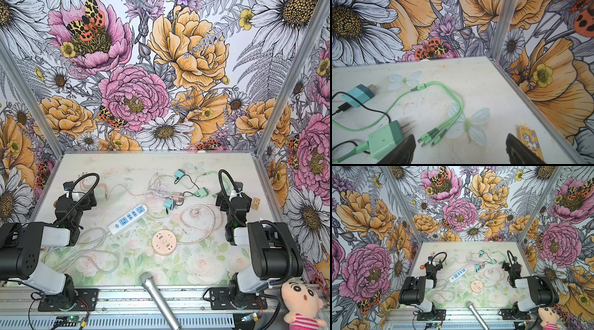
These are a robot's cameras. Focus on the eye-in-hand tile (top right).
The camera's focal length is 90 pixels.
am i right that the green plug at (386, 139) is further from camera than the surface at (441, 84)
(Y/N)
N
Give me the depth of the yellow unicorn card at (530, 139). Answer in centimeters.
17.2 centimeters
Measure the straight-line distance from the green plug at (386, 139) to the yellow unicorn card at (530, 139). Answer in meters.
0.258 meters
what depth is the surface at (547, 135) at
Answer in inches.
7.5 inches
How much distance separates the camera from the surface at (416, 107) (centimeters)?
23.3 centimeters
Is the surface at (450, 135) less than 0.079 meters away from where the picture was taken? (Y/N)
N
